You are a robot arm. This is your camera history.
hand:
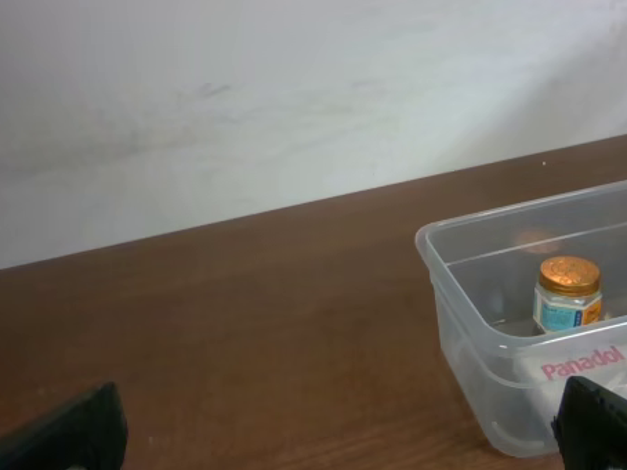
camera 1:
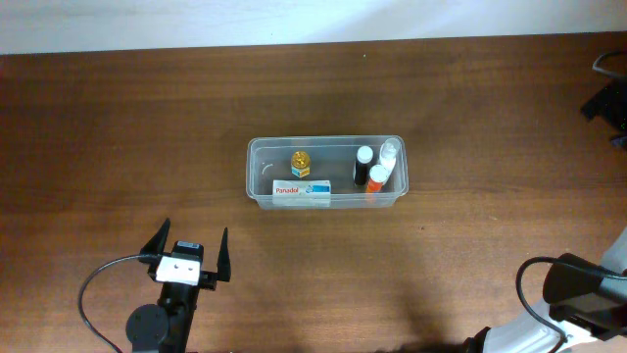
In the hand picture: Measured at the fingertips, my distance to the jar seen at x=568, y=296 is 26.5 centimeters.
